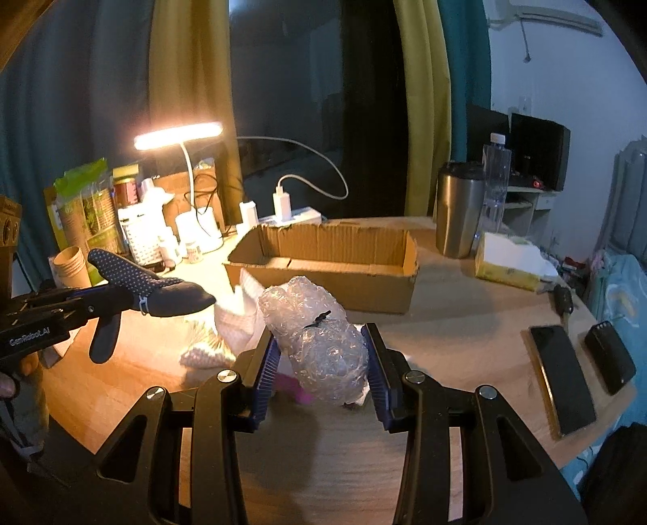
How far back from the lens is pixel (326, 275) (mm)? around 291 millimetres
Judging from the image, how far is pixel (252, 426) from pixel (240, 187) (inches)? around 26.1 inches
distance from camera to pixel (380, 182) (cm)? around 103.0 centimetres
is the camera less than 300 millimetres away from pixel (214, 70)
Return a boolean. false
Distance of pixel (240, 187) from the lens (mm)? around 640 millimetres
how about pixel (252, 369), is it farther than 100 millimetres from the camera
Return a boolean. false
